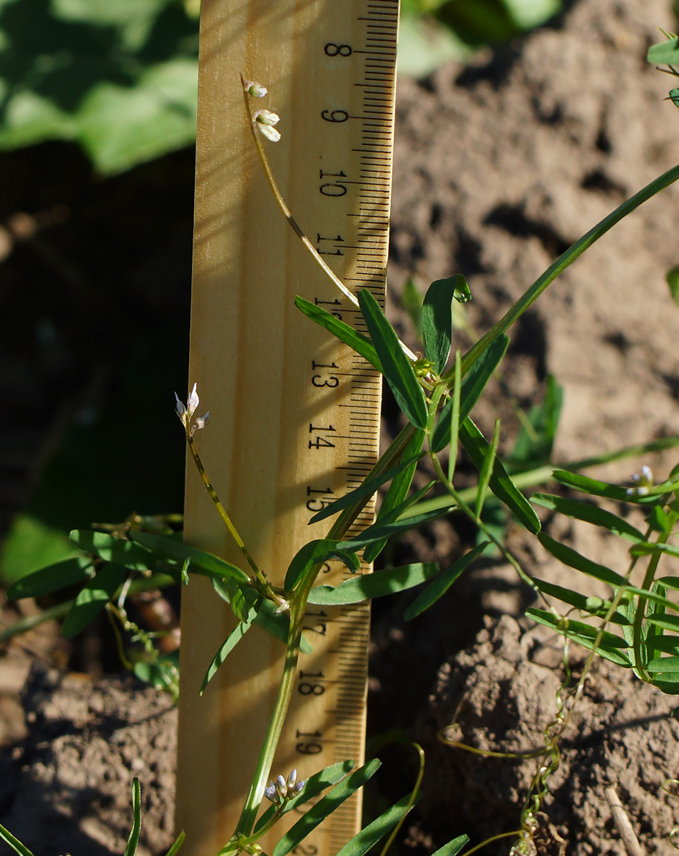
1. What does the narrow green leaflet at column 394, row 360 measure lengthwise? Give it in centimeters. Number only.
2.2
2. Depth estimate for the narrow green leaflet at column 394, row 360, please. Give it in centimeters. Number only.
16.5
